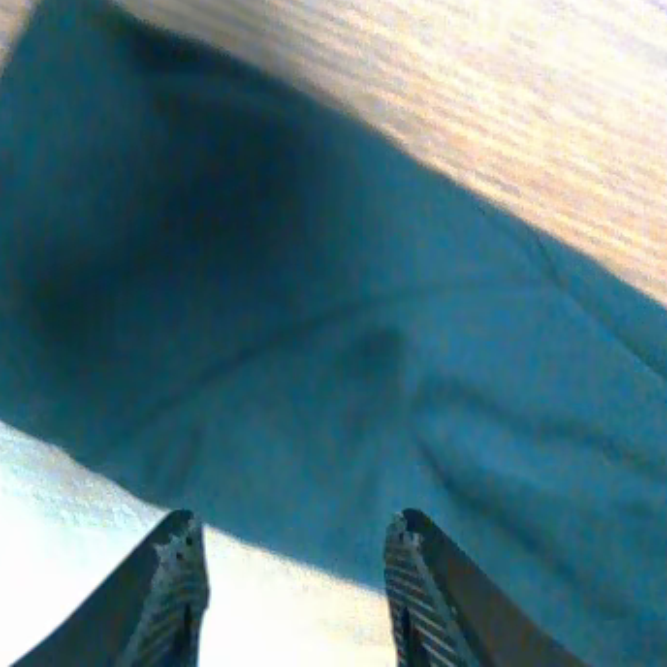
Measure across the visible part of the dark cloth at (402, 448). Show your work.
Actual span ≈ 14.3 cm
Endpoints: (337, 572), (522, 224)
Apparent span = sqrt((522 - 337)^2 + (572 - 224)^2) = 394 px
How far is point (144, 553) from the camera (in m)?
0.077
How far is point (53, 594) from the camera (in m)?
0.175
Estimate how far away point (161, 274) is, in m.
0.193
